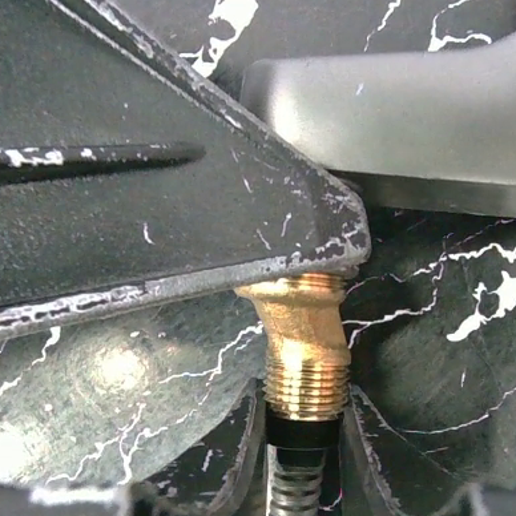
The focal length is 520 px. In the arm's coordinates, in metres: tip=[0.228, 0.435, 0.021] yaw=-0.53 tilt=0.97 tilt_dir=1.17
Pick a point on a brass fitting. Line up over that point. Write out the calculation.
Brass fitting: pixel (307, 357)
Where the gripper would land: (308, 391)
Gap right in the picture ~ 0.006 m
Gap up in the picture ~ 0.009 m
Picture right, in the arm's axes = (cos(yaw), sin(yaw)) = (cos(-0.53), sin(-0.53)) = (0.863, -0.506)
Picture up, in the arm's axes = (-sin(yaw), cos(yaw)) = (0.506, 0.863)
Move = gap right * picture right + gap up * picture up = 0.006 * (0.863, -0.506) + 0.009 * (0.506, 0.863) = (0.010, 0.005) m
New position = tip + move = (0.228, 0.435) + (0.010, 0.005) = (0.238, 0.440) m
Distance to move = sqrt(0.010**2 + 0.005**2) = 0.011 m
Lined up to begin with (within 0.02 m)? 0.011 < 0.02, so yes
